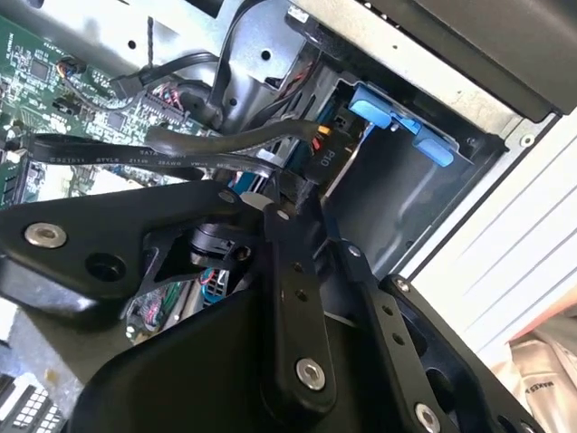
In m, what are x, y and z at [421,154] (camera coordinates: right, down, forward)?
(0.073, -0.034, 0.197)

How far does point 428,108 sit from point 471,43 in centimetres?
2.5

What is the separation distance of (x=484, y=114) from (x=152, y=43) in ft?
0.753

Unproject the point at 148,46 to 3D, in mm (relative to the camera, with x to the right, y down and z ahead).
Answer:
(-103, -124, 259)

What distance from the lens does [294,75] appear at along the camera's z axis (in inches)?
7.43

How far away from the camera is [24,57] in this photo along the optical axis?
0.823 ft

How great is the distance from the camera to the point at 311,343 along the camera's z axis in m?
0.071

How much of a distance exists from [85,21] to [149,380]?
28.2 centimetres

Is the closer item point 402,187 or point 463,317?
point 402,187

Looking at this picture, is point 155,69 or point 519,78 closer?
point 519,78

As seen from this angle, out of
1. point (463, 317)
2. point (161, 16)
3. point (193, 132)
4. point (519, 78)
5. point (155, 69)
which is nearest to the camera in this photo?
point (519, 78)

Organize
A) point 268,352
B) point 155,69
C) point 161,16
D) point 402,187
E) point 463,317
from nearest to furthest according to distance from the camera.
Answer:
point 268,352 < point 161,16 < point 402,187 < point 155,69 < point 463,317

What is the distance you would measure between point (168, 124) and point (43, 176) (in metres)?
0.117

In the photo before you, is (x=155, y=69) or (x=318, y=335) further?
(x=155, y=69)

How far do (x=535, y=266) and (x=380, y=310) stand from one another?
36.4cm

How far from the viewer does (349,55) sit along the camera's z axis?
0.138 m

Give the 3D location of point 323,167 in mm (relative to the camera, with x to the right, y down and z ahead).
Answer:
(14, -19, 140)

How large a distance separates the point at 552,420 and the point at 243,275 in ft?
1.784

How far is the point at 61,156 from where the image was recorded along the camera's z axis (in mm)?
116

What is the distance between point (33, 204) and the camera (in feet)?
0.234

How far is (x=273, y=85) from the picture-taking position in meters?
0.188

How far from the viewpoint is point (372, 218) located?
21.2cm

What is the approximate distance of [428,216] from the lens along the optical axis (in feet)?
0.549
